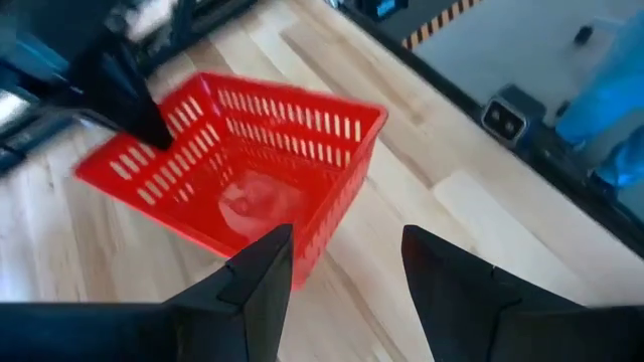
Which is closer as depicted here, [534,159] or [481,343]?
[481,343]

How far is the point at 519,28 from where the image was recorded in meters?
1.403

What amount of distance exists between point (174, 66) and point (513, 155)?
1.649 feet

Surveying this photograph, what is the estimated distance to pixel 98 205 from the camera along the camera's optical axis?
43.7 cm

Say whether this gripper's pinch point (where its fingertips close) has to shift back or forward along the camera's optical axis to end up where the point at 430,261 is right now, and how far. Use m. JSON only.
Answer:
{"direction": "back", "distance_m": 0.025}

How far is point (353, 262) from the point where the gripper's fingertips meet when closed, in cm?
23.1

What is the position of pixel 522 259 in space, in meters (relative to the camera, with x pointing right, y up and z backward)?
(0.184, -0.070, -0.299)

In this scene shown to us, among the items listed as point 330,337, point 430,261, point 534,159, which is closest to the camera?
point 430,261

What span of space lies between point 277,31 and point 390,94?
22.2 cm

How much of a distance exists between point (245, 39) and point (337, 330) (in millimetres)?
443

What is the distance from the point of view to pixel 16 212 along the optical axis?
1.519 ft

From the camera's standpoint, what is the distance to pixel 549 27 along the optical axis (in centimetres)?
137.4

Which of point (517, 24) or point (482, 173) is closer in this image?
point (482, 173)

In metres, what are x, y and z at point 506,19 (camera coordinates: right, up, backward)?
(0.811, 0.733, -1.436)

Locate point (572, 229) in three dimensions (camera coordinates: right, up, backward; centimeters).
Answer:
(23.1, -4.3, -30.1)

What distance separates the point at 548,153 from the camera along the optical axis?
12.52 inches

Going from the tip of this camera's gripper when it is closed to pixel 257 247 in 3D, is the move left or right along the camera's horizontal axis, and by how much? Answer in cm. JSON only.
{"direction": "left", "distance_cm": 2.8}

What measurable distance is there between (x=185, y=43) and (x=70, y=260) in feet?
1.164

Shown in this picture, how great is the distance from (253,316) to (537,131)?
0.334 metres

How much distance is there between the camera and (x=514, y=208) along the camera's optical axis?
1.047ft

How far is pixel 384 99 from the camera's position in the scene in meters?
0.407

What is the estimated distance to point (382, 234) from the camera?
337 mm

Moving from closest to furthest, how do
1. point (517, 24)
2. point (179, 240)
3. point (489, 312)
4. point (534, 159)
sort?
1. point (489, 312)
2. point (534, 159)
3. point (179, 240)
4. point (517, 24)

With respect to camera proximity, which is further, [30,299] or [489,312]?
[30,299]

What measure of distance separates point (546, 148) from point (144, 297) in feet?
1.489

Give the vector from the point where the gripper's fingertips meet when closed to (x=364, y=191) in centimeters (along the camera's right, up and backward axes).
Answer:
(3.4, 1.1, -25.2)

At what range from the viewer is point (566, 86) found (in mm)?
1240
